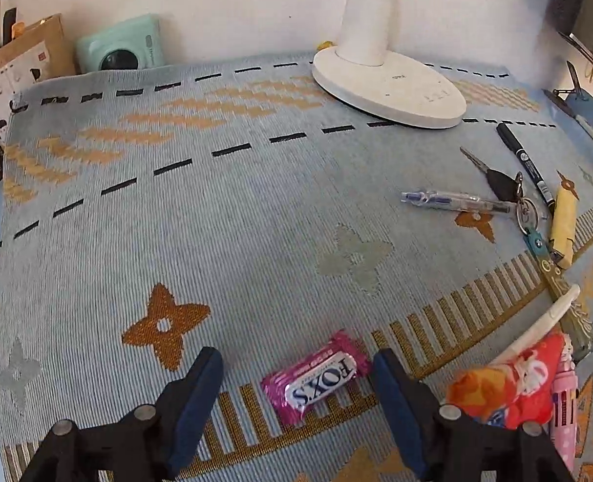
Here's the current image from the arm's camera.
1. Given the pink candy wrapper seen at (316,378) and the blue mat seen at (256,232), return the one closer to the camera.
pink candy wrapper
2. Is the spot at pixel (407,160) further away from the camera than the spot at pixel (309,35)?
Nope.
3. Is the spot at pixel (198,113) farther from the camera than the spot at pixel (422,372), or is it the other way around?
spot at pixel (198,113)
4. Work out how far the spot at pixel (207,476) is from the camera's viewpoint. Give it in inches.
3.6
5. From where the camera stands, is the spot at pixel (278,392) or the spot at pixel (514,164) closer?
spot at pixel (278,392)
